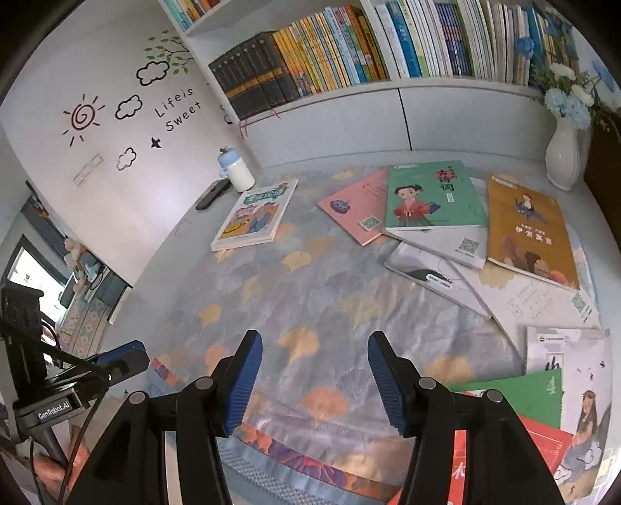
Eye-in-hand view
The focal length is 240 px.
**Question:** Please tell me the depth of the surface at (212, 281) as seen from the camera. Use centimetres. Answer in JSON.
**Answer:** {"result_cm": 44.4}

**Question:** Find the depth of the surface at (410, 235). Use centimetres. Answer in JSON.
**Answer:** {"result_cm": 32.2}

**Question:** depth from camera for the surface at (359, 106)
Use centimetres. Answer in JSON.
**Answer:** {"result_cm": 45.4}

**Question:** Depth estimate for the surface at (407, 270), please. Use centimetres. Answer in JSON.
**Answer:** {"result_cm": 29.8}

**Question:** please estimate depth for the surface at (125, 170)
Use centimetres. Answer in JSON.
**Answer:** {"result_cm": 107.9}

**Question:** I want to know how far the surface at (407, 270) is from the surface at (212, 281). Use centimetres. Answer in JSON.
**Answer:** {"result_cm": 35.4}

